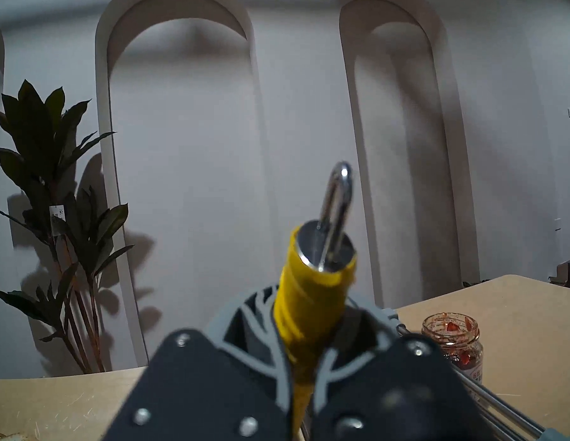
Looking at this photo, is the surface at [204, 245] farther from the camera than the surface at [86, 92]? Write 1 for yes and 0 for no. Answer: 1
please estimate depth for the surface at [315, 13] Answer: about 1.55 m
Straight-line distance, the surface at [548, 92] to the surface at [315, 13]? Answer: about 2.27 m
Give me the range from the camera to the surface at [439, 170]. Answer: about 1.98 m
Estimate the distance from the camera to the surface at [548, 92]. Answer: about 2.23 m
